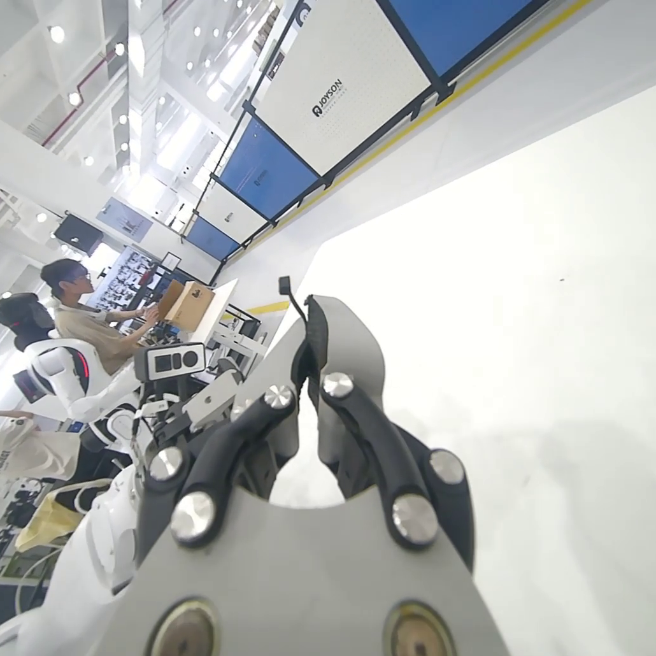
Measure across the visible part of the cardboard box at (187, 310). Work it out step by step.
Real span ≈ 27.6 cm
Endpoints: (178, 327), (202, 285)
Span in the image = √((202 - 178)² + (327 - 285)²) = 48 px
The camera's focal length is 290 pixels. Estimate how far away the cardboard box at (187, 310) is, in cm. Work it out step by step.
Distance from the camera = focal length · real span / span in the image = 290 · 27.6 / 48 = 166.8 cm
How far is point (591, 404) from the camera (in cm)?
20.7
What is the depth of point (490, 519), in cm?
21.8
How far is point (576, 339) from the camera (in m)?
0.23
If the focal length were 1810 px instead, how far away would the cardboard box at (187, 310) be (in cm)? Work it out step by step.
Distance from the camera = focal length · real span / span in the image = 1810 · 27.6 / 48 = 1040.8 cm
